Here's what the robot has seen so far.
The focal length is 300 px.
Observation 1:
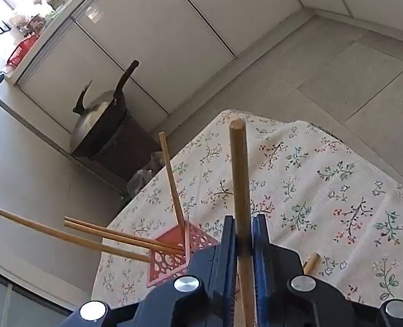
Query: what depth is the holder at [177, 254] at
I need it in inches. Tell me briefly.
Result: Approximately 16.1 in.
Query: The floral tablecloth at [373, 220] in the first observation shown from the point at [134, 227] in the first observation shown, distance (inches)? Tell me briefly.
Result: It's about 19.6 in.
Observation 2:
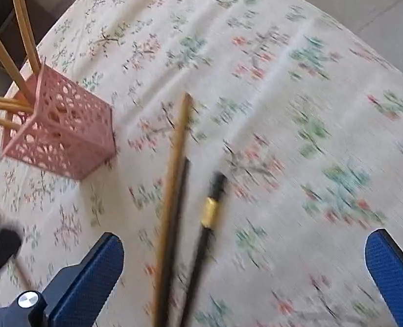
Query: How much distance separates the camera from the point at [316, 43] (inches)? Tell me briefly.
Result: I'd say 8.8 in.
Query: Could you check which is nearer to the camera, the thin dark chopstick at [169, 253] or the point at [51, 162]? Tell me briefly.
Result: The thin dark chopstick at [169, 253] is closer to the camera.
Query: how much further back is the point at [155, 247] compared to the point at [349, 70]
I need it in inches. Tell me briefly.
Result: That's about 1.8 in.
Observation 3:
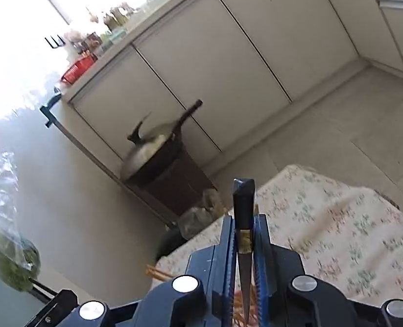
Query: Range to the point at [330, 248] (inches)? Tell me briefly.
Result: About 18.6 in.
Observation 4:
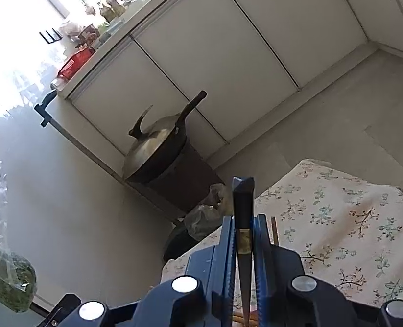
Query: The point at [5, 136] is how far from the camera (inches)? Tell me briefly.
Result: Roughly 32.0 in from the viewpoint.
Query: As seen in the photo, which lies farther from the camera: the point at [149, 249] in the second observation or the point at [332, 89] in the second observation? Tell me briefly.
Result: The farther one is the point at [149, 249] in the second observation.
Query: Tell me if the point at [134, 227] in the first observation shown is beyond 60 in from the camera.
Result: no
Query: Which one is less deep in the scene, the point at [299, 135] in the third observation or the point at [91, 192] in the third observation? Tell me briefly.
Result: Should be the point at [91, 192] in the third observation.
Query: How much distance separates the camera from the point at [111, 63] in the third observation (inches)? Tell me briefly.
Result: The depth is 48.6 in.
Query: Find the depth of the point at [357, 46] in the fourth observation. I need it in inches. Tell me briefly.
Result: 45.9 in or so.
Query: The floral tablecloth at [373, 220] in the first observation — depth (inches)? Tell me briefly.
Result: Looks like 12.0 in.
